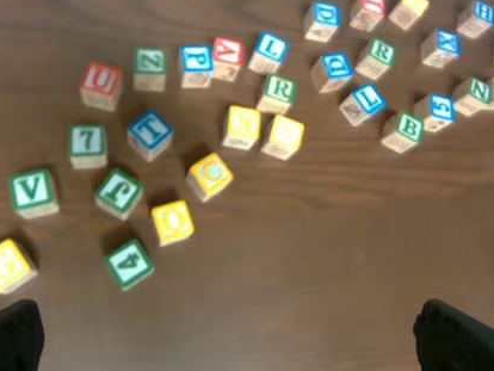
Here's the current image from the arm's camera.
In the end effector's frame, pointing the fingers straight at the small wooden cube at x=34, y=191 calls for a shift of 6.1 inches to the left and 2.7 inches down.
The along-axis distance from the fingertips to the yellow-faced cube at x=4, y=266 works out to 6.5 inches.
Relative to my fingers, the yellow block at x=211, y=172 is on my left.
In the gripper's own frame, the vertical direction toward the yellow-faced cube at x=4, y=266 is down.
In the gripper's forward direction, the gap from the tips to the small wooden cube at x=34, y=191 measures 8.2 inches.
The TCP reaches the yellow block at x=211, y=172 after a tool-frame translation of 0.5 inches to the left, 2.8 inches down and 9.8 inches forward.
